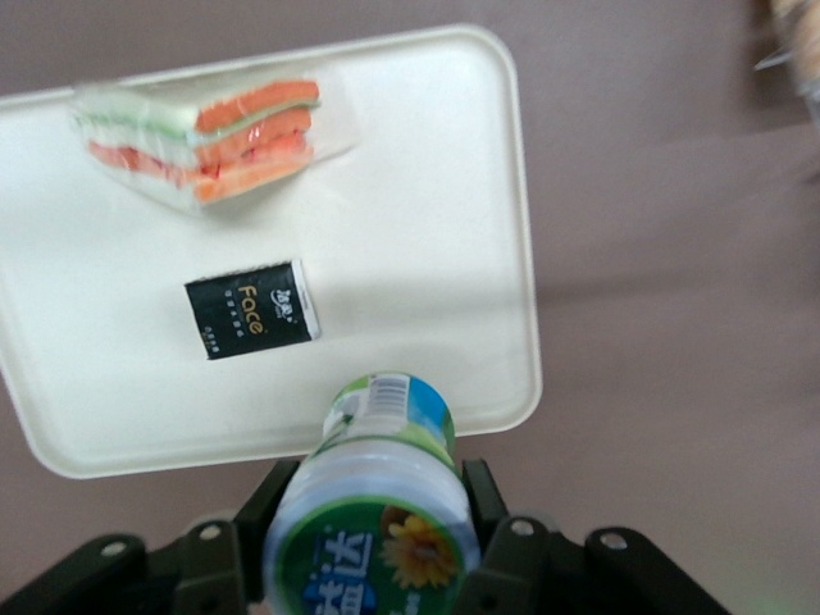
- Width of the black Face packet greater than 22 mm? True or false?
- True.
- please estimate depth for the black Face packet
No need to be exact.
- About 316 mm.
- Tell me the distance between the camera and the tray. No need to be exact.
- About 330 mm.
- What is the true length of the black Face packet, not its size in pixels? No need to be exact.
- About 74 mm.
